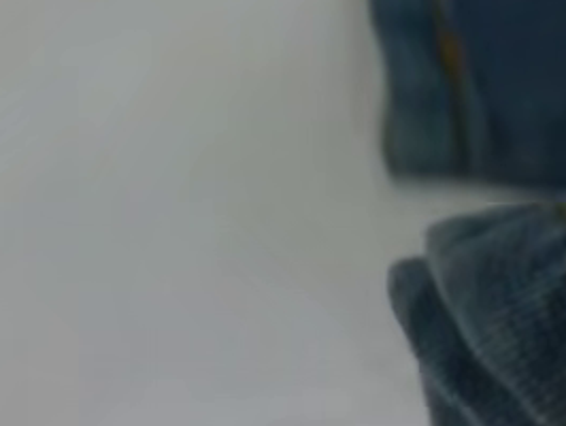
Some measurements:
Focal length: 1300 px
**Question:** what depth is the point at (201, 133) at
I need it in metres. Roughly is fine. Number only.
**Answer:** 0.29

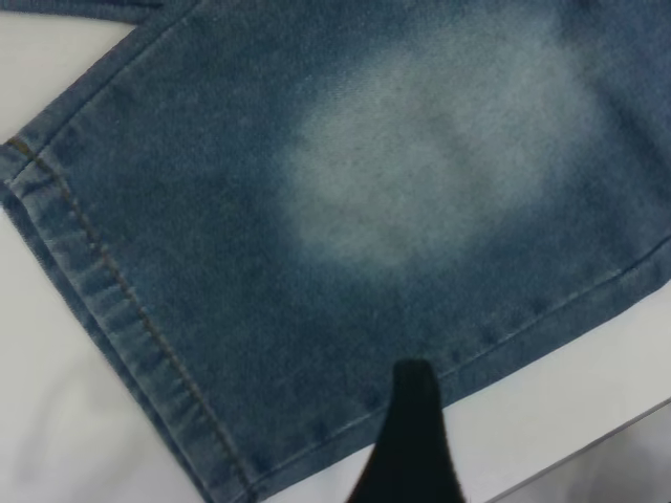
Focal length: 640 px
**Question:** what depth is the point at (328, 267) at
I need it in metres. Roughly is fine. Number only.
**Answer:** 0.26

